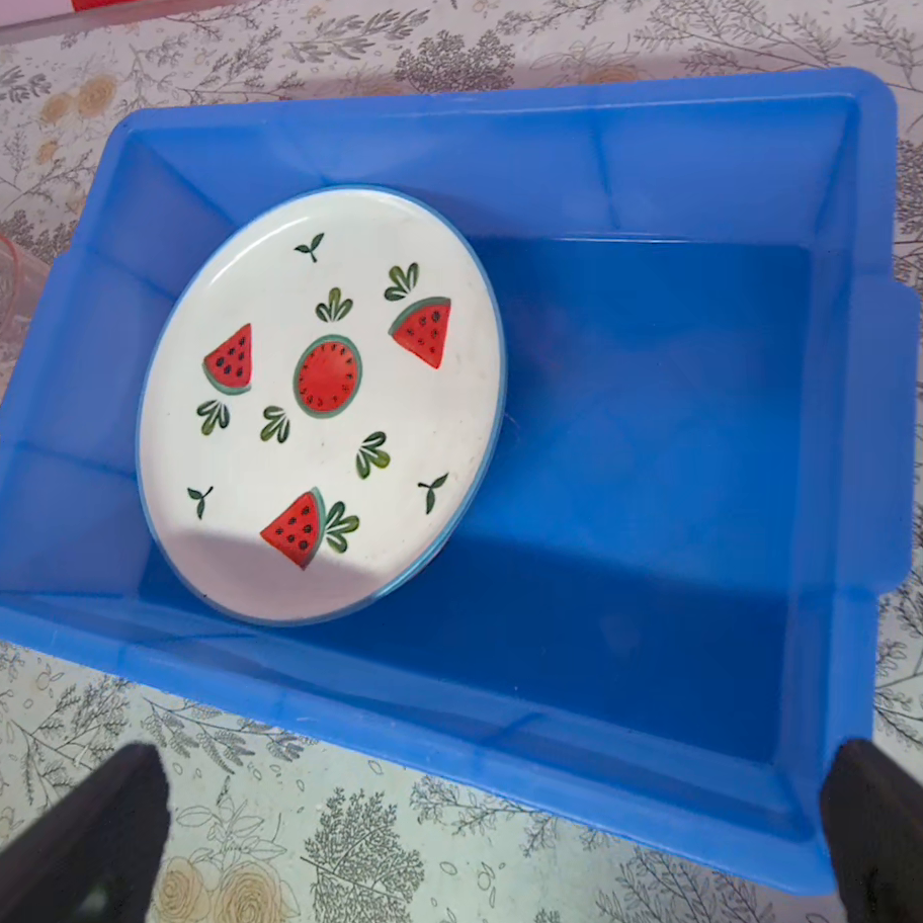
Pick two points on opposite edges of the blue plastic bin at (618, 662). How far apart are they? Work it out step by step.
Real size: about 24.1 cm
Edges: (384, 757), (585, 87)
Apparent size = sqrt((585 - 384)^2 + (757 - 87)^2) = 700 px
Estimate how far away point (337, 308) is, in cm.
35.4
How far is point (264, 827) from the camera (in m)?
0.325
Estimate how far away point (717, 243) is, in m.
0.333
